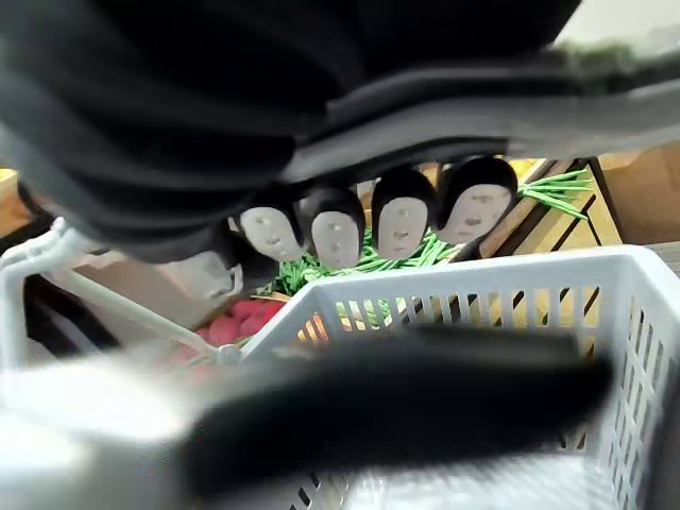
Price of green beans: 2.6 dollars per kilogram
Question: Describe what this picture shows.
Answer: A black robotic hand with pale fingertip pads is held over a light-coloured plastic basket, with green beans and some reddish produce in the background.

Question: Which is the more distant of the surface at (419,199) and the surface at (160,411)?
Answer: The surface at (160,411).

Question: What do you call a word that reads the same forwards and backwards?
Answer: A palindrome

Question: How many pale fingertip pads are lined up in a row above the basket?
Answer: Four

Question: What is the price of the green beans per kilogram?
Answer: The green beans cost 2.6 dollars per kilogram.

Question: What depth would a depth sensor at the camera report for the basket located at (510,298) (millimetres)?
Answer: ~249mm.

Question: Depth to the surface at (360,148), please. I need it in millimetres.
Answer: ~65mm.

